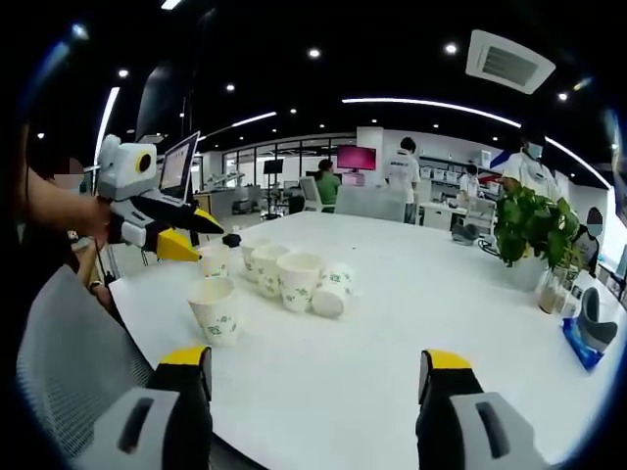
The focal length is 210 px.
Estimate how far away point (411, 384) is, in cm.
19.5
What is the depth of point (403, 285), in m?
0.440
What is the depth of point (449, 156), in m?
3.755
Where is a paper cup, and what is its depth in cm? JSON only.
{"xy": [265, 257], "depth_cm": 38.9}
